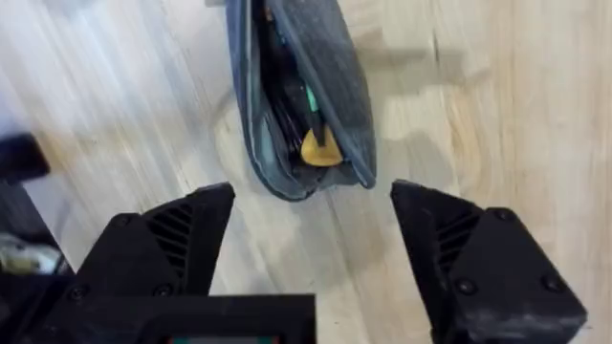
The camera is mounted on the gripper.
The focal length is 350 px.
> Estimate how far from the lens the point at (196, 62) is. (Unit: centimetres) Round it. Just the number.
33
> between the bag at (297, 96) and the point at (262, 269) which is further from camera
point at (262, 269)
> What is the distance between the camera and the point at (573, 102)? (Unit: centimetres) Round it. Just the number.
33
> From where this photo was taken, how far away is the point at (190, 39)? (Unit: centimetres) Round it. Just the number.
32
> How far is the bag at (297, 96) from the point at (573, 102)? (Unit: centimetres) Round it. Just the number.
26
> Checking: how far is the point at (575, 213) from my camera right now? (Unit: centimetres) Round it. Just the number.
37
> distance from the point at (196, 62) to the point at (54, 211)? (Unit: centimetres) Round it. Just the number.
24
